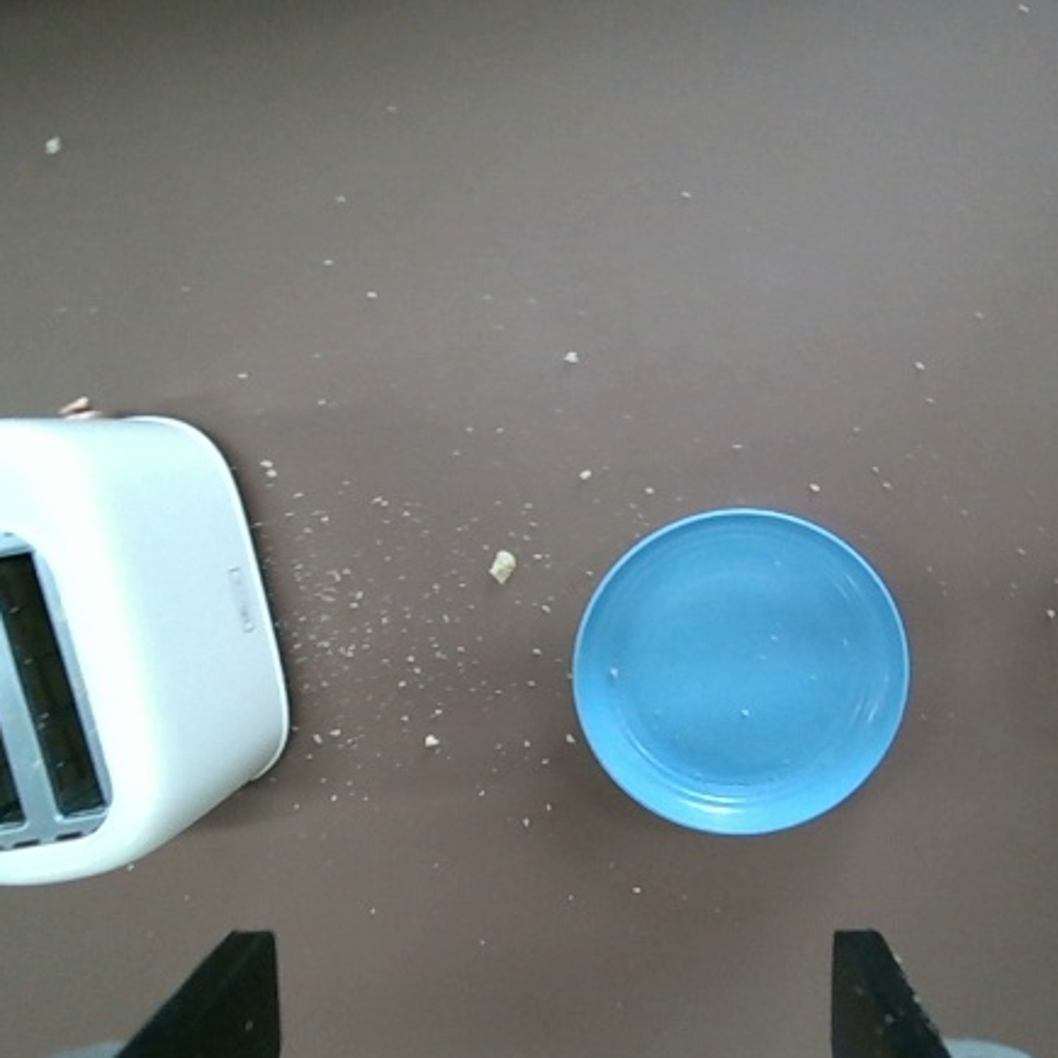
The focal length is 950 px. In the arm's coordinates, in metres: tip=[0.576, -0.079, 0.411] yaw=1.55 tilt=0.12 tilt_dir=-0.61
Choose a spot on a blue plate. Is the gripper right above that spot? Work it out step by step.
Blue plate: pixel (743, 643)
Where the gripper would land: (645, 574)
Error right in the picture: about 0.058 m
Error up in the picture: about -0.044 m
Picture right, in the arm's axes = (cos(yaw), sin(yaw)) = (cos(1.55), sin(1.55)) = (0.021, 1.000)
Picture up, in the arm's axes = (-sin(yaw), cos(yaw)) = (-1.000, 0.021)
Move = error right * picture right + error up * picture up = 0.058 * (0.021, 1.000) + (-0.044) * (-1.000, 0.021) = (0.045, 0.057) m
Target = tip + move = (0.576, -0.079) + (0.045, 0.057) = (0.621, -0.022) m
Distance to move = sqrt(0.045^2 + 0.057^2) = 0.073 m
Lined up (within 0.02 m)? 0.073 >= 0.02, so no
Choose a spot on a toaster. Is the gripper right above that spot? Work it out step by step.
Toaster: pixel (52, 584)
Where the gripper would land: (645, 574)
Error right in the picture: about -0.264 m
Error up in the picture: about 0.022 m
Picture right, in the arm's axes = (cos(yaw), sin(yaw)) = (cos(1.55), sin(1.55)) = (0.021, 1.000)
Picture up, in the arm's axes = (-sin(yaw), cos(yaw)) = (-1.000, 0.021)
Move = error right * picture right + error up * picture up = -0.264 * (0.021, 1.000) + 0.022 * (-1.000, 0.021) = (-0.028, -0.264) m
Target = tip + move = (0.576, -0.079) + (-0.028, -0.264) = (0.548, -0.343) m
Distance to move = sqrt((-0.028)^2 + (-0.264)^2) = 0.265 m
Lined up (within 0.02 m)? 0.265 >= 0.02, so no
